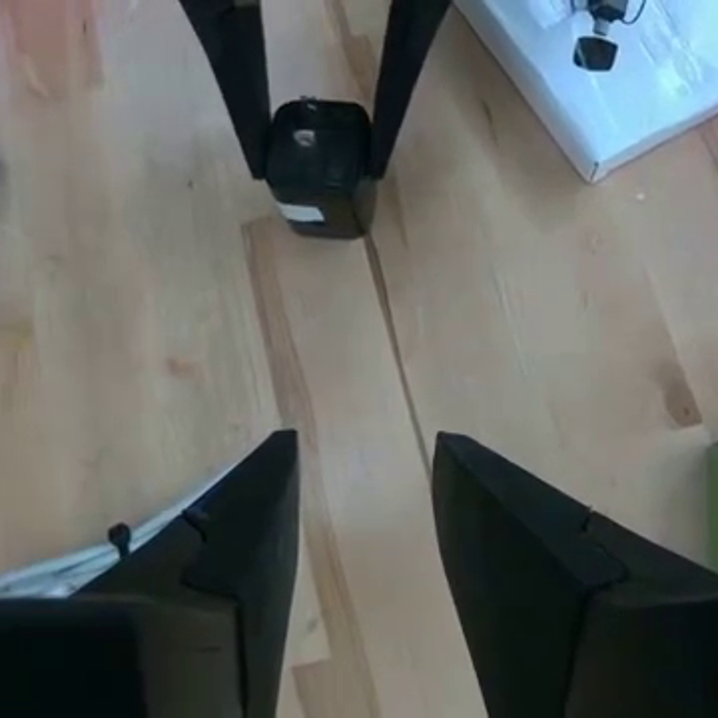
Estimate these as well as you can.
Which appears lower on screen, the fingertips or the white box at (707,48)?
the fingertips
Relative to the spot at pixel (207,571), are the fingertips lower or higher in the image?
higher
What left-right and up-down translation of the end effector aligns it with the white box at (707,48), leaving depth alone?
11.9cm to the right, 7.6cm up
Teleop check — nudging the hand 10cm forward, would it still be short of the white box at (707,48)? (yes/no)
yes
